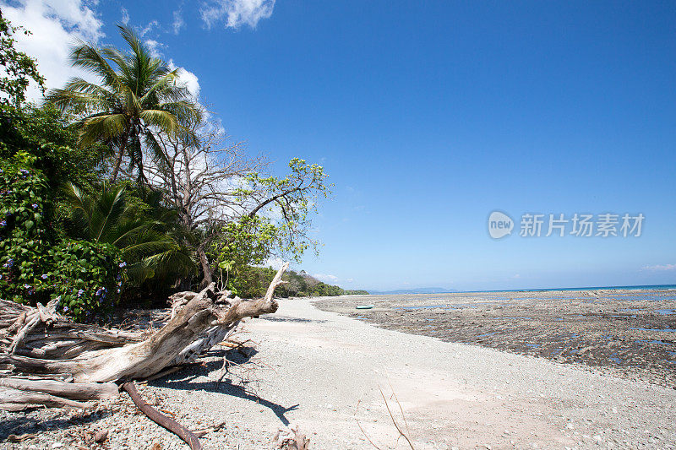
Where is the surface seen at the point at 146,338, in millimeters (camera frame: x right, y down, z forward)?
(-2662, 1575, 4457)

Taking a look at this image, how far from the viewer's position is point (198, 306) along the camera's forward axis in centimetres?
402

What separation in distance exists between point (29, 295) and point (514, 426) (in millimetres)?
7426

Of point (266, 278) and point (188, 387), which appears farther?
point (266, 278)

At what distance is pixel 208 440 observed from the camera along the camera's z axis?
309 centimetres

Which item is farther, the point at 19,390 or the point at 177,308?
the point at 177,308

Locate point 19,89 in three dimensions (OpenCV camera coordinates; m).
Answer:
(-7.77, -3.31, 7.80)

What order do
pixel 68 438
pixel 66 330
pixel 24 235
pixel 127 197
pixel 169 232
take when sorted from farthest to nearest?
pixel 169 232 > pixel 127 197 > pixel 24 235 > pixel 66 330 > pixel 68 438

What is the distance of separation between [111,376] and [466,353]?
8.15 meters

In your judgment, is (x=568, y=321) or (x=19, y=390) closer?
(x=19, y=390)

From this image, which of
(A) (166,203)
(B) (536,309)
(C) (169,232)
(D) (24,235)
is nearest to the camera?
(D) (24,235)

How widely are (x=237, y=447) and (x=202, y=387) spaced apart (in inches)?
68.5

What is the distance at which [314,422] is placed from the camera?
3.92 metres

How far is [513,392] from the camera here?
5.64 m

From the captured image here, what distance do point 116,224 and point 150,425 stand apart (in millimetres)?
6274

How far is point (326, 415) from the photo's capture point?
4156mm

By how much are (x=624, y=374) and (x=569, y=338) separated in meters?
4.73

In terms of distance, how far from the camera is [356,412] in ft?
14.3

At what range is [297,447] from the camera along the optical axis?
3.03m

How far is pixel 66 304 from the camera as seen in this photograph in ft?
16.4

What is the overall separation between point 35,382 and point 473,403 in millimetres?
5544

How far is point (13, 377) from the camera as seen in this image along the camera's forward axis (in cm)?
321

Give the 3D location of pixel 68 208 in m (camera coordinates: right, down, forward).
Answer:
(-7.01, -0.42, 8.34)
